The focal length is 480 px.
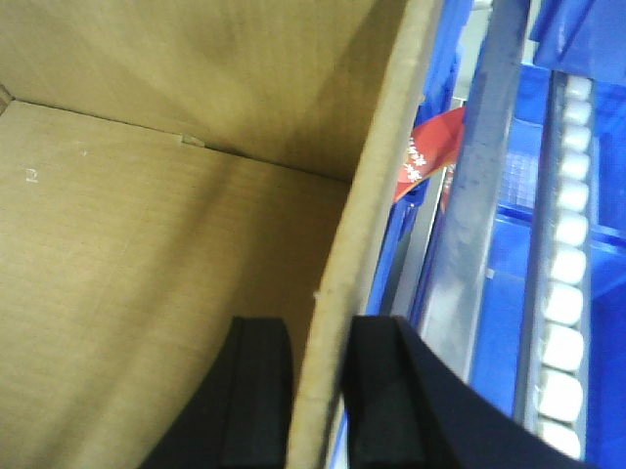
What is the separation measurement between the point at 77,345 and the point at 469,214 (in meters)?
0.279

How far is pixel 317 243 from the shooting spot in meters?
0.300

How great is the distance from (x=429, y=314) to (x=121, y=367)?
0.637 ft

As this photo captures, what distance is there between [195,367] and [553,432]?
0.784ft

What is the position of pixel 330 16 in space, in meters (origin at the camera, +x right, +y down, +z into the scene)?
(0.007, -0.081, 0.193)

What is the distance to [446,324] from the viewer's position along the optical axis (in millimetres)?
325

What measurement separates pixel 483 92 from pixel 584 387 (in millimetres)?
265

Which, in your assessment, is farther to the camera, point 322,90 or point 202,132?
point 202,132

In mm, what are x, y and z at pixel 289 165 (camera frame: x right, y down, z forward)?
(-16, -36, 321)

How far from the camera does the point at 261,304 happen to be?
27.8 cm

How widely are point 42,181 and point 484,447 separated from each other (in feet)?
1.086

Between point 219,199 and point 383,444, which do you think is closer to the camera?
point 383,444

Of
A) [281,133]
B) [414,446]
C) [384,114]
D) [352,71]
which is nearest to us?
[414,446]

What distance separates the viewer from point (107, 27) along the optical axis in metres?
0.248

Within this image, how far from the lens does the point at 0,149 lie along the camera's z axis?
1.099 feet

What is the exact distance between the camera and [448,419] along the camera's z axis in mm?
71

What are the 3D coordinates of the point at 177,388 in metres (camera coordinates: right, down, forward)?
(-0.072, 0.091, 0.260)

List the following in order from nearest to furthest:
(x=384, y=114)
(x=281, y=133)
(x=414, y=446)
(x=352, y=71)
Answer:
(x=414, y=446), (x=384, y=114), (x=352, y=71), (x=281, y=133)

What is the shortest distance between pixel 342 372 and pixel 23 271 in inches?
10.35

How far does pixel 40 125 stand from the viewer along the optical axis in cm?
34.4

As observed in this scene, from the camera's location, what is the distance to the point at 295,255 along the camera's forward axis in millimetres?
295

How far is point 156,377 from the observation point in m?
0.263
